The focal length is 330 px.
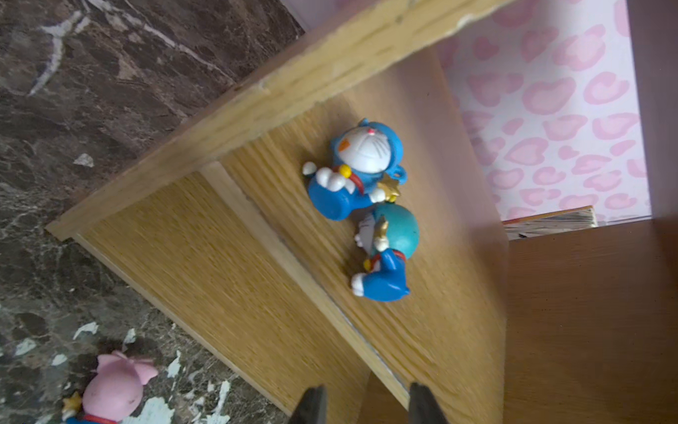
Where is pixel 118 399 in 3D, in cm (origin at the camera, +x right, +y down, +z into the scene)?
(-12.6, 10.2, 20.6)

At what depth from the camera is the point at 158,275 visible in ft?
0.782

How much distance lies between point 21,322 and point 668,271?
0.478m

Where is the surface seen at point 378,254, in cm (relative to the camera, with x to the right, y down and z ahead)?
(1.8, 1.8, 14.7)

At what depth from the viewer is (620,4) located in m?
0.382

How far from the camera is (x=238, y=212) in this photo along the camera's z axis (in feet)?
0.412

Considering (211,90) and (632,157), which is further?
(632,157)

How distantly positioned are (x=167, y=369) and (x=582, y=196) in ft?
2.519

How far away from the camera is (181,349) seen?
261mm

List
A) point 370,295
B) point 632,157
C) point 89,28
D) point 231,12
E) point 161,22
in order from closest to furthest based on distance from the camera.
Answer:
1. point 370,295
2. point 89,28
3. point 161,22
4. point 231,12
5. point 632,157

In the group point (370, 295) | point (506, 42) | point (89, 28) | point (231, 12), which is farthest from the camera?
point (506, 42)

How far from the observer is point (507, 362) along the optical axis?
0.306 meters

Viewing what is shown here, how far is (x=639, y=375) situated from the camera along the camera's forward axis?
23.9 cm

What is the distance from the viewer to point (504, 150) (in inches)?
23.80

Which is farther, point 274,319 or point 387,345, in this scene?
point 274,319

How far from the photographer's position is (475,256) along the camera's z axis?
11.58 inches

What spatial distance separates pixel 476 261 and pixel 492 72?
1.073 ft

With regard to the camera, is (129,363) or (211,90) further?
(211,90)

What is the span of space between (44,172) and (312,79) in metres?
0.224

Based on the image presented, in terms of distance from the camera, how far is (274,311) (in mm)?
305

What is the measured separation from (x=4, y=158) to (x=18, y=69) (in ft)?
0.177

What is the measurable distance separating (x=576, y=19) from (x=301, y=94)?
1.628ft

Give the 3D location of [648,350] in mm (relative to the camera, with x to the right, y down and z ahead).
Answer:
(250, 104, 245)
